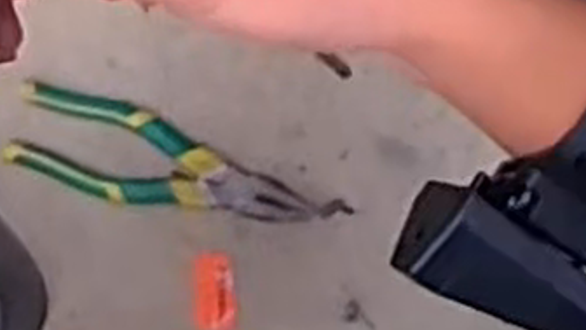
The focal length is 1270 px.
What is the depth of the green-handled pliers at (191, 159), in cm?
82.3
